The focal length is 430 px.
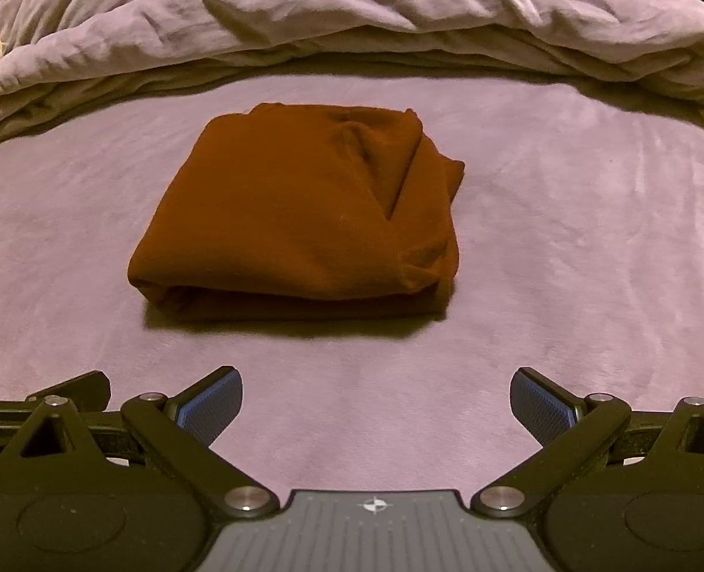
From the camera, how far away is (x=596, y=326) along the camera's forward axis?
286 mm

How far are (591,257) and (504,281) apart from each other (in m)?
0.088

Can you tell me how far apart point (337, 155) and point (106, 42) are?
1.566 ft

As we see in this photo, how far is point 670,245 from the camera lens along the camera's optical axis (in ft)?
1.077

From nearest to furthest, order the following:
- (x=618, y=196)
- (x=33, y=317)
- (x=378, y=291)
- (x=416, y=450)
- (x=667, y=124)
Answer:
(x=416, y=450)
(x=378, y=291)
(x=33, y=317)
(x=618, y=196)
(x=667, y=124)

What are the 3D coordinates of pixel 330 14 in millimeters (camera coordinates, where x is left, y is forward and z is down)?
(34, 502, -365)

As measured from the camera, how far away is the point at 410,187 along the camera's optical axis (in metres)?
0.335

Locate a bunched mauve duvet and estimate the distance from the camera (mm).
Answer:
(370, 6), 492 mm

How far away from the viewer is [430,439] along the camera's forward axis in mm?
252

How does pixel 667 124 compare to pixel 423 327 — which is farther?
pixel 667 124

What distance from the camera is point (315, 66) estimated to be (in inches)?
22.96

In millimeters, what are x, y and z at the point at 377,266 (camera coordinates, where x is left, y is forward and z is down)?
(-16, 273, -12)

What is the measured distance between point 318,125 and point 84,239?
27.7 cm

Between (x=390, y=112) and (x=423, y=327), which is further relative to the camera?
(x=390, y=112)

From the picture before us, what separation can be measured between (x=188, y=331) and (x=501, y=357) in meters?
0.230

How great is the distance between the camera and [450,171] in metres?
0.385

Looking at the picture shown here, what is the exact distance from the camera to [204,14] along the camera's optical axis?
51.9cm

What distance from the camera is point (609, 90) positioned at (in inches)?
19.79
